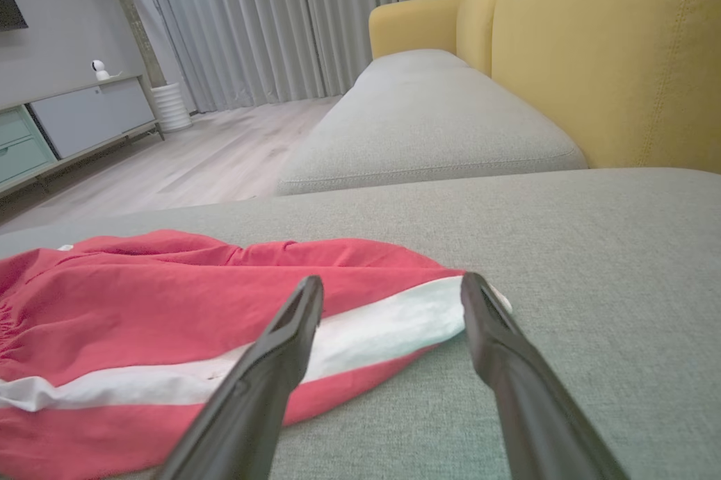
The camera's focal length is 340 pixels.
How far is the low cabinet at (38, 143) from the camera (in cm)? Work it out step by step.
True size ≈ 36.7 cm
Opposite edges: (21, 102), (51, 172)
Apparent size = √((51 − 21)² + (172 − 102)²) = 76 px
Distance = focal length × true size ÷ apparent size = 340 × 36.7 ÷ 76 = 164.2 cm
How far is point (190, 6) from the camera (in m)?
3.086
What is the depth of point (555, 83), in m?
0.723
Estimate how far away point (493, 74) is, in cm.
132.5
